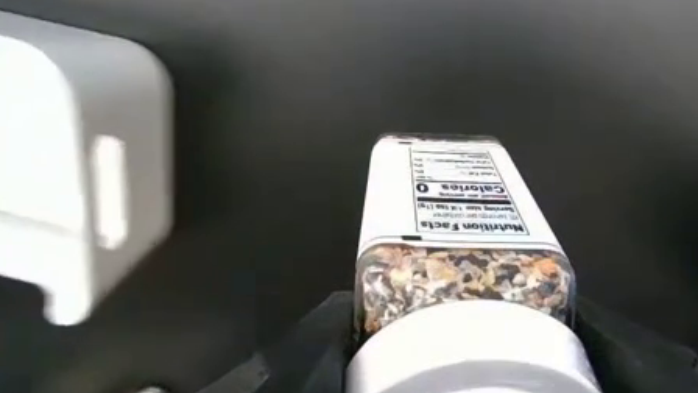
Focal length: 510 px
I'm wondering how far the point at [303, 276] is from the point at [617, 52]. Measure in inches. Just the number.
8.5

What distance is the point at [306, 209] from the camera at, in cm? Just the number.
30.4

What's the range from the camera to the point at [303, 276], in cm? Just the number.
32.1

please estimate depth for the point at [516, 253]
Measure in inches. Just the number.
3.3

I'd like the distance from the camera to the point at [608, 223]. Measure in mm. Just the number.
258

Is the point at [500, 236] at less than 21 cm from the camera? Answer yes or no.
yes

